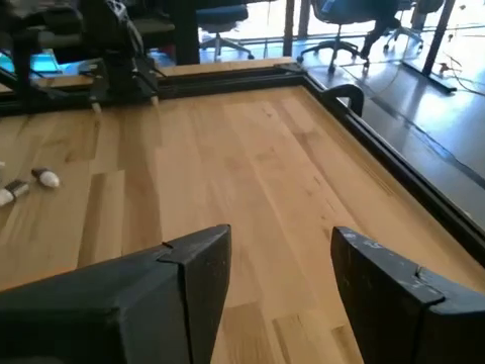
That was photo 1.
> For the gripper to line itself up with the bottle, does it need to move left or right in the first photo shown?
Left.
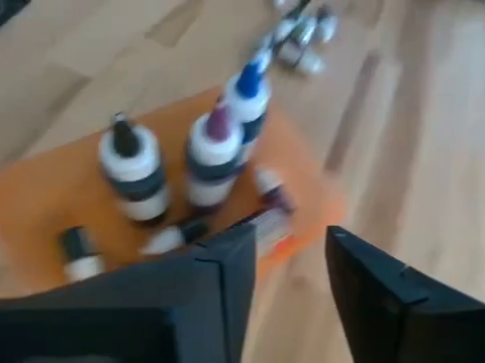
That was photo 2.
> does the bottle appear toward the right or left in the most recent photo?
Left.
